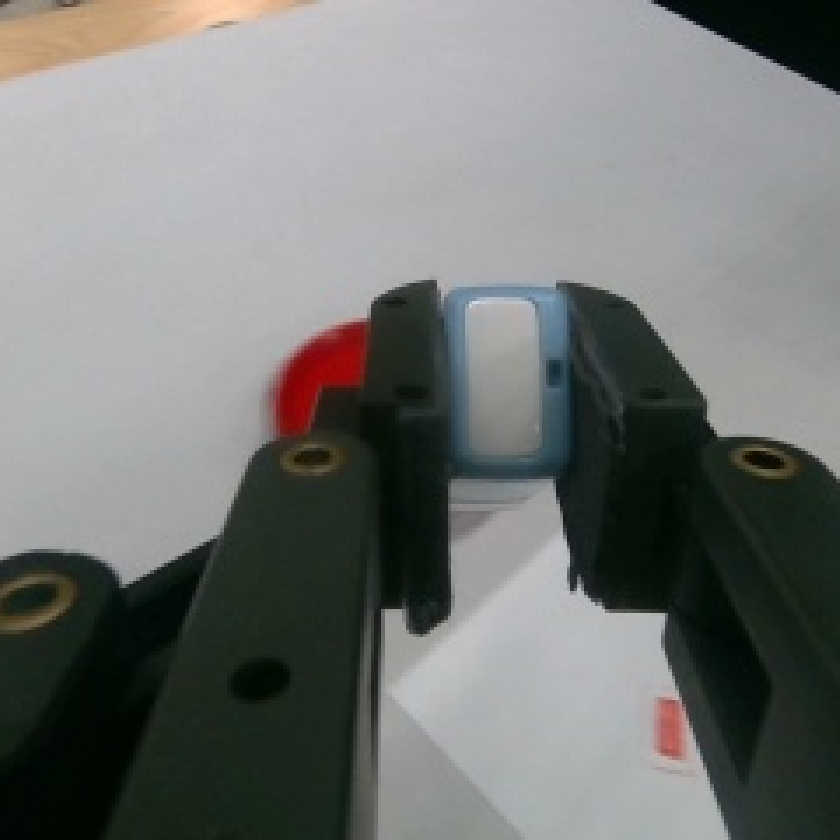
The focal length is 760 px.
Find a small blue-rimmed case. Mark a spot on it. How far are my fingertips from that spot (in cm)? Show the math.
Where the fingertips would meet: pixel (478, 387), depth ≈ 10.8 cm
Small blue-rimmed case: pixel (502, 320), depth ≈ 10.4 cm
Ahead = object depth - fingertip depth = 10.4 - 10.8 = -0.4 cm
Right of the fingertips ≈ 0.3 cm
Down from the fingertips ≈ -0.9 cm
Total distance = sqrt(ahead^2 + right^2 + down^2) = sqrt((-0.4)^2 + 0.3^2 + (-0.9)^2) = 1.0 cm
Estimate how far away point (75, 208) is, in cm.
29.8
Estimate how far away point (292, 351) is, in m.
0.27
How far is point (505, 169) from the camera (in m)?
0.36
